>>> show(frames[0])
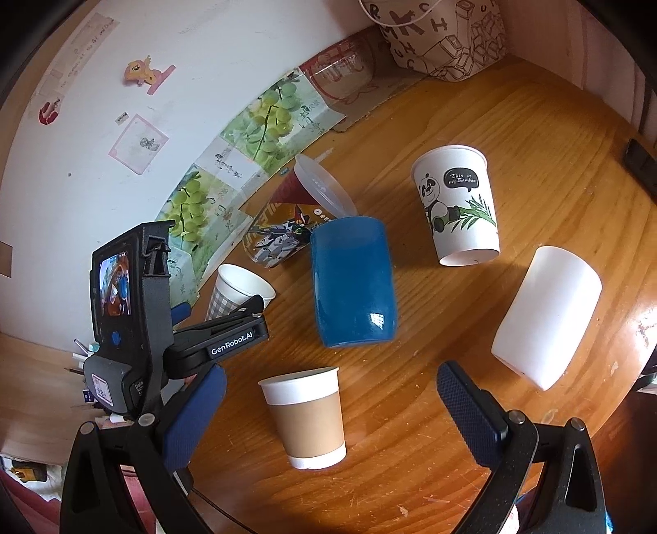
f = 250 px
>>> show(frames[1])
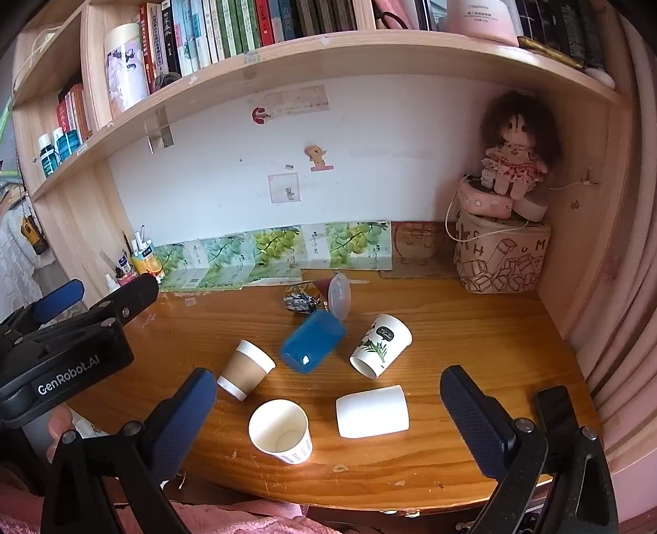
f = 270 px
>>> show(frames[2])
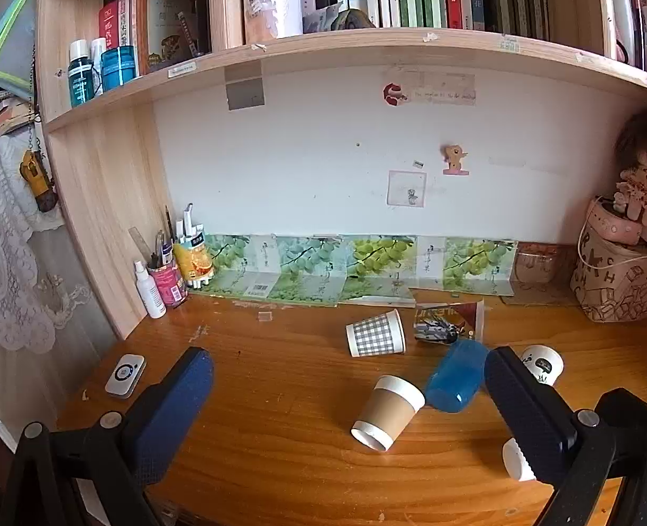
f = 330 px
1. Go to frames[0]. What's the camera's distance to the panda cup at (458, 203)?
About 15.9 centimeters.
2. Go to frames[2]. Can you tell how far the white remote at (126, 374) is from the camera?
About 47.9 centimeters.
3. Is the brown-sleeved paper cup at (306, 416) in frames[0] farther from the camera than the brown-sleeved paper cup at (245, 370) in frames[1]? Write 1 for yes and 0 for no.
0
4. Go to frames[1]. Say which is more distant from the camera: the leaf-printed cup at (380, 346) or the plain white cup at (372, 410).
The leaf-printed cup.
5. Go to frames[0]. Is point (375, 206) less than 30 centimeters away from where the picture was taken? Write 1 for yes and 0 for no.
1
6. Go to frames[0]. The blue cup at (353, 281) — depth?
About 19.0 centimeters.
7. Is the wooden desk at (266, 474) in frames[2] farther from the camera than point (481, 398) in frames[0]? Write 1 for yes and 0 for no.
1
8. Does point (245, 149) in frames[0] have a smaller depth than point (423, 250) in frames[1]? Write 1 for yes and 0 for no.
1
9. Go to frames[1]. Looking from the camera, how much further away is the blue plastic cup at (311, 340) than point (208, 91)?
About 11.8 centimeters.
